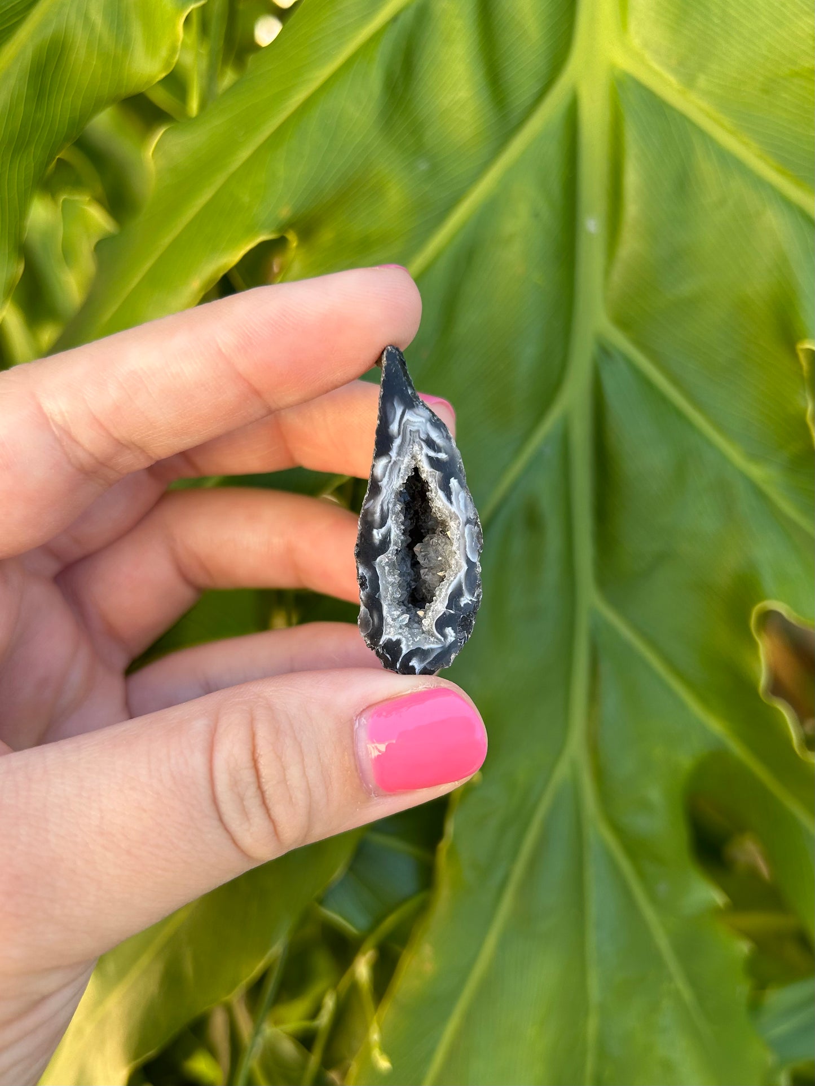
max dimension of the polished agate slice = 3.9 centimeters
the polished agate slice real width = 1.5 centimeters
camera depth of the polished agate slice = 14.5 centimeters
